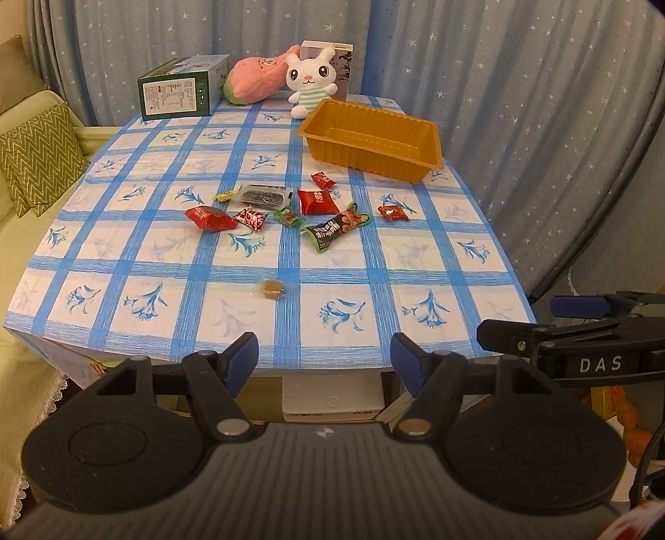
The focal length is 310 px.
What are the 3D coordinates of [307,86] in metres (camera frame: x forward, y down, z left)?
(0.665, -0.429, 0.042)

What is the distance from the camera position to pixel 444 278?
0.418 m

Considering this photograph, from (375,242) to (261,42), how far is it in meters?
0.877

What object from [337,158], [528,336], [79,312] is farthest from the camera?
[337,158]

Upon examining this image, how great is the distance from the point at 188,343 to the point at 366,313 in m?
0.212

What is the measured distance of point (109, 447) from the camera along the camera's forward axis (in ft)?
0.146

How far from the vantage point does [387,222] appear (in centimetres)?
48.8

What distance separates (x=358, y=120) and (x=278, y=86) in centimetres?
27.4

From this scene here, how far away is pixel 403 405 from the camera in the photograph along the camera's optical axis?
0.690 metres

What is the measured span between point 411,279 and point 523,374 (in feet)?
1.128

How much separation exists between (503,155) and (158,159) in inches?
44.48

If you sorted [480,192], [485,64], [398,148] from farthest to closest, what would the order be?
[480,192], [485,64], [398,148]

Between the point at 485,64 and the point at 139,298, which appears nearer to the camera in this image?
the point at 139,298

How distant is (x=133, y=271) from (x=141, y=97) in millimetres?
569

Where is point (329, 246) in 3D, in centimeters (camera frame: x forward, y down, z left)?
(43.8, -2.3, -0.7)

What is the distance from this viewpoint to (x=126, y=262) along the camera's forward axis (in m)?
0.379

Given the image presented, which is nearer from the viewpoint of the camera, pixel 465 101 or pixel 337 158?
pixel 337 158

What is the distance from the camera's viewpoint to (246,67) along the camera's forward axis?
706 millimetres

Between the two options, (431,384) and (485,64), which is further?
(485,64)

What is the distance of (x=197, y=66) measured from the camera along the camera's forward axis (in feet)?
2.179

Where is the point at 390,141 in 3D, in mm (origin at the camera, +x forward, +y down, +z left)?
(677, -286, -155)

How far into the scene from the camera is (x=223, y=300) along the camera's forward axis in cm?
36.1

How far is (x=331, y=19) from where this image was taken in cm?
72.5
